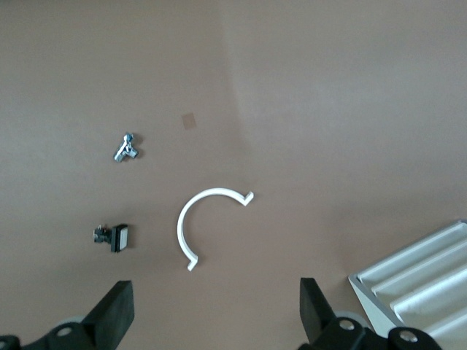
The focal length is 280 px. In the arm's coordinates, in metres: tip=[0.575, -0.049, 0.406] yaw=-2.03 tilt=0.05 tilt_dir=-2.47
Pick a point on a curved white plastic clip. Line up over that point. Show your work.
Curved white plastic clip: at (226, 192)
Where the gripper would land: (222, 187)
Gap right in the picture ~ 0.008 m
Gap up in the picture ~ -0.009 m
Picture right, in the arm's axes = (cos(yaw), sin(yaw)) = (cos(-2.03), sin(-2.03)) = (-0.443, -0.896)
Picture up, in the arm's axes = (-sin(yaw), cos(yaw)) = (0.896, -0.443)
Move = gap right * picture right + gap up * picture up = 0.008 * (-0.443, -0.896) + (-0.009) * (0.896, -0.443) = (-0.012, -0.003) m
New position = tip + move = (0.575, -0.049) + (-0.012, -0.003) = (0.563, -0.052) m
Distance to move = sqrt((-0.012)**2 + (-0.003)**2) = 0.012 m
Lined up to begin with (within 0.02 m)? 0.012 < 0.02, so yes
